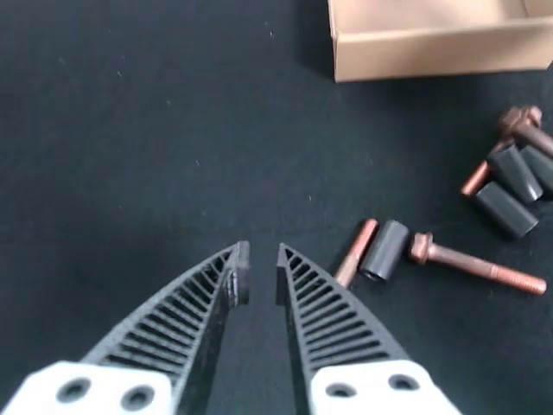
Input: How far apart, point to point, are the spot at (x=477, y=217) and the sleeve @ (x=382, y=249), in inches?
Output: 2.6 in
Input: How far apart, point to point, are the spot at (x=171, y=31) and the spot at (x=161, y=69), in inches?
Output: 1.7 in
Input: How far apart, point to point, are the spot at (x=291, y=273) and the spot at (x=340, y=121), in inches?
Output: 7.4 in
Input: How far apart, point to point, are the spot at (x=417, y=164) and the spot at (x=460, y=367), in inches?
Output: 4.9 in
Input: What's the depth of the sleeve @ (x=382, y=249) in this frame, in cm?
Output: 22.4 cm
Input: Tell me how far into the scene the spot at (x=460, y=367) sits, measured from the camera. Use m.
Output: 0.206 m
